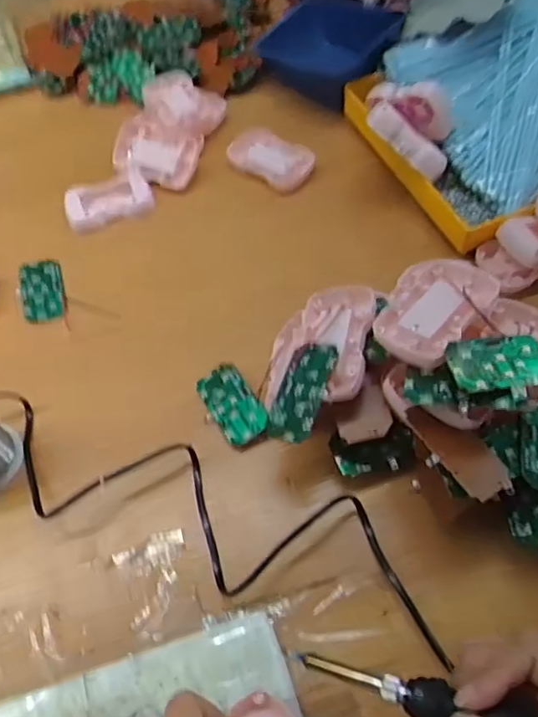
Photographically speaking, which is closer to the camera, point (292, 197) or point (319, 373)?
point (319, 373)

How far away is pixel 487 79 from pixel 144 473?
18.44 inches

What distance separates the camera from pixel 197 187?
2.032ft

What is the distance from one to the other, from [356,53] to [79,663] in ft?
2.07

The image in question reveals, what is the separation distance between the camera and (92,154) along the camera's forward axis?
634 mm

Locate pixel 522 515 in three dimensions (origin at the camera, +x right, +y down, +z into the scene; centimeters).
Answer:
(17.1, 10.6, 38.4)

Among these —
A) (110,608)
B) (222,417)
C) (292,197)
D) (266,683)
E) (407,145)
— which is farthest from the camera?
(292,197)

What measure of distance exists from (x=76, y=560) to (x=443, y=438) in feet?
0.89

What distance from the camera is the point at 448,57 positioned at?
0.57 metres

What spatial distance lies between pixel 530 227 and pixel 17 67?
23.47 inches

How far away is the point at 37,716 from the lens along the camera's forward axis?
36.3cm

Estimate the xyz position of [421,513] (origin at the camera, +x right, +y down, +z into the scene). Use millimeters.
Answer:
(113, 115, 425)

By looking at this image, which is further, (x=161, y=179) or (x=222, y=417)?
(x=161, y=179)

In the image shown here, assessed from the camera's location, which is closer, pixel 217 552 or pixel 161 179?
pixel 217 552

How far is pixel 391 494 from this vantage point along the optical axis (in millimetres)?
441

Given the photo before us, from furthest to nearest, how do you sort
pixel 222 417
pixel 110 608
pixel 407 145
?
pixel 407 145 → pixel 222 417 → pixel 110 608

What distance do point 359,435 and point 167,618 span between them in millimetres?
180

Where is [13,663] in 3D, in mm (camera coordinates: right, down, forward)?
(-168, 201, 385)

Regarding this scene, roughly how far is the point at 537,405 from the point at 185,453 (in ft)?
0.84

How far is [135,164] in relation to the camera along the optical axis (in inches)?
24.33

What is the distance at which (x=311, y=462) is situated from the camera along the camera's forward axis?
17.53 inches

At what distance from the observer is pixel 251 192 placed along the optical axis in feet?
1.98

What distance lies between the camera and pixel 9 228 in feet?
2.00
